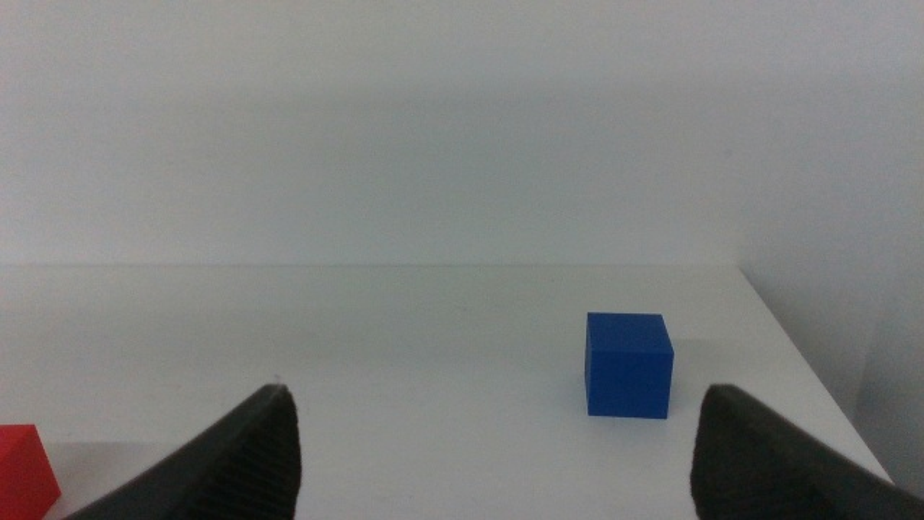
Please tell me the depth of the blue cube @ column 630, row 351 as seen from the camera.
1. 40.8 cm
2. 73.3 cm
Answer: 1.
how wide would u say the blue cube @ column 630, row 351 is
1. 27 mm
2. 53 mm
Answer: 2.
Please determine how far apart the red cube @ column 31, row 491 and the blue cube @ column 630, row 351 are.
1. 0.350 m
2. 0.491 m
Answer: 1.
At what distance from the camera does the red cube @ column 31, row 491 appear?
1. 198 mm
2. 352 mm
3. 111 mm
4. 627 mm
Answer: 2.
